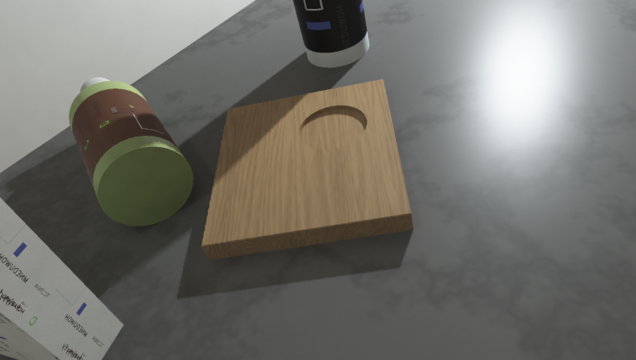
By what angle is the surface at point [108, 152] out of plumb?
73°
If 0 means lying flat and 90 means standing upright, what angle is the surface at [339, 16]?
90°
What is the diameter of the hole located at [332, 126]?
5 centimetres
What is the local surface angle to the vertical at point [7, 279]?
0°
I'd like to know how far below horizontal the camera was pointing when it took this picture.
43°
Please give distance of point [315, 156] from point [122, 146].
12 centimetres
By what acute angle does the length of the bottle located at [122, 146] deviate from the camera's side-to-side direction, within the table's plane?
58°
